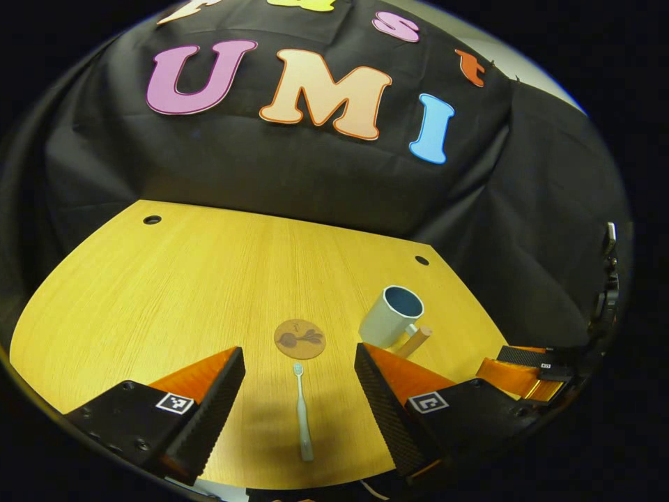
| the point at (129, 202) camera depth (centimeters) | 48.3 |
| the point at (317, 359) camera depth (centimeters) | 28.5 |
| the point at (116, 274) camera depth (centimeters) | 26.6 |
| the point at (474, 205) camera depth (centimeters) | 74.4 |
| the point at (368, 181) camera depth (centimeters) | 66.1 |
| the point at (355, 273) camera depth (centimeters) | 51.4 |
